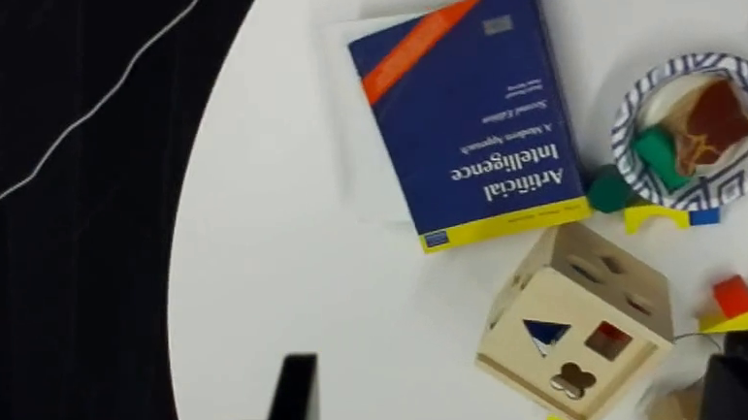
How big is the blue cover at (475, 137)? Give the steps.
Physical size ≈ 21.7 cm
Edges: (450, 29), (499, 234)
Apparent size = √((499 - 450)² + (234 - 29)²) = 211 px
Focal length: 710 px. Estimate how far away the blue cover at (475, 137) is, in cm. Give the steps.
Distance = focal length × physical size / apparent size = 710 × 21.7 / 211 = 73.0 cm
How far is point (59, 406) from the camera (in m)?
2.695
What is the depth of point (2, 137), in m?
2.206
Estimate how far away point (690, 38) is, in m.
0.671
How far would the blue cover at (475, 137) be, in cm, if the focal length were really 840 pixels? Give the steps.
Distance = focal length × physical size / apparent size = 840 × 21.7 / 211 = 86.4 cm
